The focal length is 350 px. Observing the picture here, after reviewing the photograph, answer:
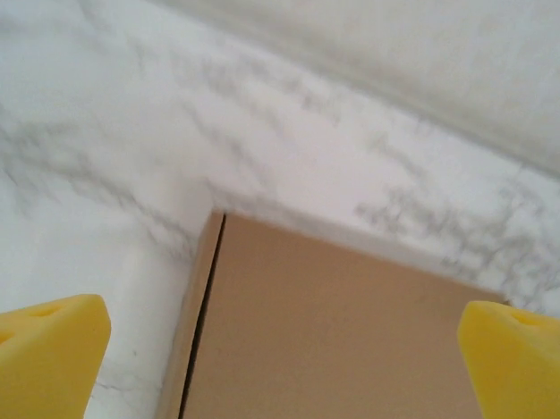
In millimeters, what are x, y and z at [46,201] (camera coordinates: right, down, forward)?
(-164, -6, 244)

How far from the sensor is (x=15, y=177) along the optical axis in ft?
0.795

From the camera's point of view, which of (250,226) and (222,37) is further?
(222,37)

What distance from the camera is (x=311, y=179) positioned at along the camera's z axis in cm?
34.9

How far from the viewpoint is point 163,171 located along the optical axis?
11.35 inches

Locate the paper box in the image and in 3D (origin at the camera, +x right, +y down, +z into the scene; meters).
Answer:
(336,334), at (0.039, 0.085, 0.239)

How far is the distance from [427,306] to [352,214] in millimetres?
113

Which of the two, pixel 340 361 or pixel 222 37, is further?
pixel 222 37

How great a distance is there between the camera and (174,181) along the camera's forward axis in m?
0.289

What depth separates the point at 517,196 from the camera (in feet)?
1.598

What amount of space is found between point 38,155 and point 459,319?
1.151ft

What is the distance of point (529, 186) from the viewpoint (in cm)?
51.1

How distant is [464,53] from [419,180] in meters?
0.158

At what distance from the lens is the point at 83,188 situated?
10.15 inches

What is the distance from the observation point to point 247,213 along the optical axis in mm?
305

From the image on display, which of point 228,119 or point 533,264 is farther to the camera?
point 533,264

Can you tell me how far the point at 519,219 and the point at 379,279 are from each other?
0.320 metres

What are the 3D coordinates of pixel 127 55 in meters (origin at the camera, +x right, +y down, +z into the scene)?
(-0.139, -0.140, 0.317)
